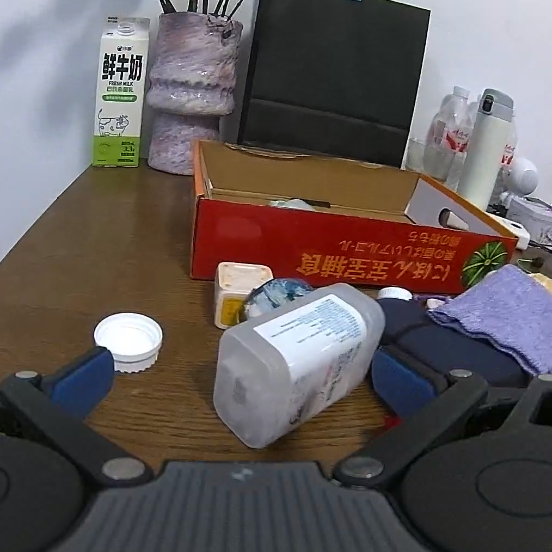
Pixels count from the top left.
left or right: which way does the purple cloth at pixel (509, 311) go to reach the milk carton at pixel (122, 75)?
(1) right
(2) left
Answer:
(2) left
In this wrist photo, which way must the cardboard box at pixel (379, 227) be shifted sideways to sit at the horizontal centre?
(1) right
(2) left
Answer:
(2) left
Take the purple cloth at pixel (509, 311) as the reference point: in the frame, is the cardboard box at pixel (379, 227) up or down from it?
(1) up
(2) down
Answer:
(1) up
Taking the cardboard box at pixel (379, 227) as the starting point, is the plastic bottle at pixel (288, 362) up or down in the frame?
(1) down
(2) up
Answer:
(1) down
